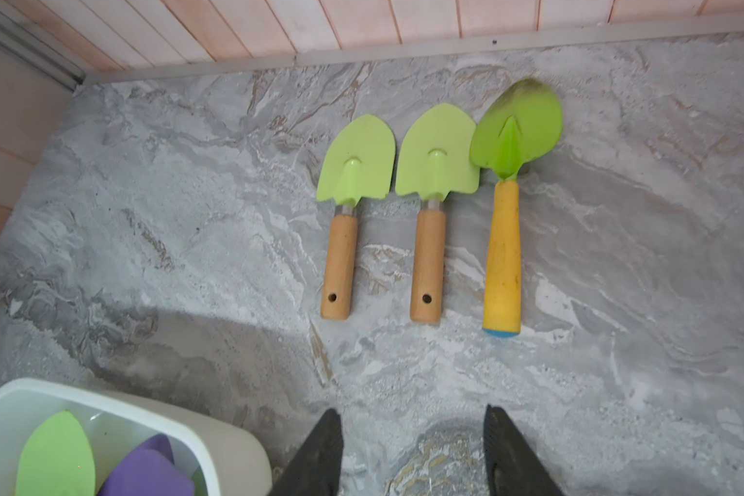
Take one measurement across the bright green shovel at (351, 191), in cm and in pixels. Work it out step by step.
Actual size: about 17.0 cm
Edges: (322, 296), (373, 115)
Size in the image = sqrt((373 - 322)^2 + (296 - 115)^2) = 188 px
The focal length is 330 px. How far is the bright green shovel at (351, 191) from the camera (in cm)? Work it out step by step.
Distance = focal length * actual size / size in the image = 330 * 17.0 / 188 = 29.8 cm
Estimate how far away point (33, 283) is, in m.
0.38
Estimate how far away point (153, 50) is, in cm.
45.3
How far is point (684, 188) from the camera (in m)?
0.23
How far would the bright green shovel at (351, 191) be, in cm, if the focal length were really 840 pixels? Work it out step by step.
Distance = focal length * actual size / size in the image = 840 * 17.0 / 188 = 76.0 cm
